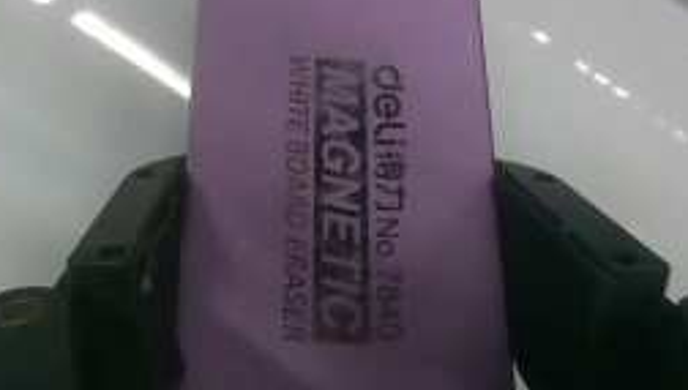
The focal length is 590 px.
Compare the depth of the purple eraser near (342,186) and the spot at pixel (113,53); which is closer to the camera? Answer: The purple eraser near (342,186)
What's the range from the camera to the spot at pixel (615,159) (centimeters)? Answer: Around 15.1 centimeters
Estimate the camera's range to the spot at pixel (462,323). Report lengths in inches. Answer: Around 3.2 inches
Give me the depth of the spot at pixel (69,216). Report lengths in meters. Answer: Around 0.112 meters
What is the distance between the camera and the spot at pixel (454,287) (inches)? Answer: Around 3.3 inches
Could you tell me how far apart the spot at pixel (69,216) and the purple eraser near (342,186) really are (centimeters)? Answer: Around 6.1 centimeters
